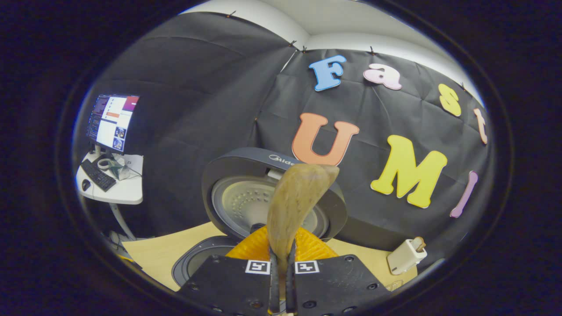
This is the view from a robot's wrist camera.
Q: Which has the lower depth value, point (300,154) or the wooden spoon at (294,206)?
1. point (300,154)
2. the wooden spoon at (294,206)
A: 2. the wooden spoon at (294,206)
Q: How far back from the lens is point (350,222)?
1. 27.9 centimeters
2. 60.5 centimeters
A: 2. 60.5 centimeters
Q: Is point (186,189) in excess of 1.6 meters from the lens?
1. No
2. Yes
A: 1. No
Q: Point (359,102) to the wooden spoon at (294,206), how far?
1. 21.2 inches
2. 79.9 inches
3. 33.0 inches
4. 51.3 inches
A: 3. 33.0 inches
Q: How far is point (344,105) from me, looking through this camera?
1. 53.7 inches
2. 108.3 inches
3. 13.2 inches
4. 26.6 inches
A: 4. 26.6 inches
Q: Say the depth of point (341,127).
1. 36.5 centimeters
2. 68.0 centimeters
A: 2. 68.0 centimeters
